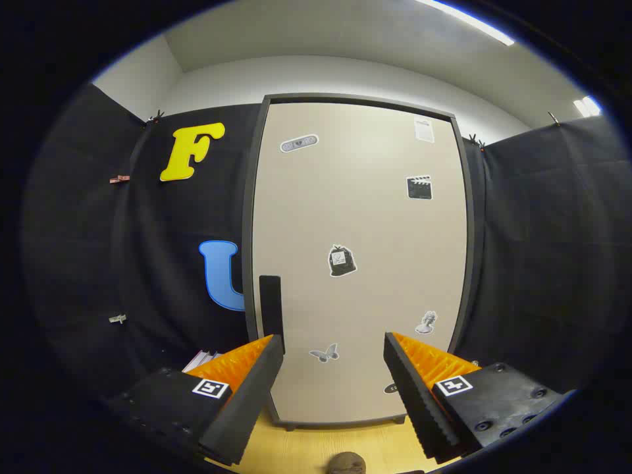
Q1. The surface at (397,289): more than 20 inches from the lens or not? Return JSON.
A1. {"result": false}

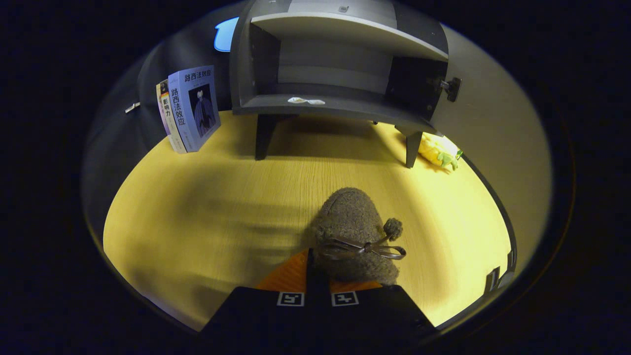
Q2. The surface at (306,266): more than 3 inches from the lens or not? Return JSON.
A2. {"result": true}

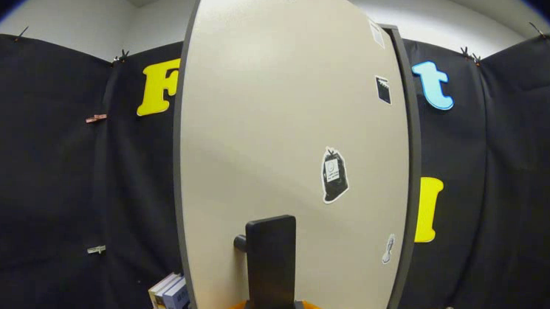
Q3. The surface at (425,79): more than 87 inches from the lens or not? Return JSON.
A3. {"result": false}

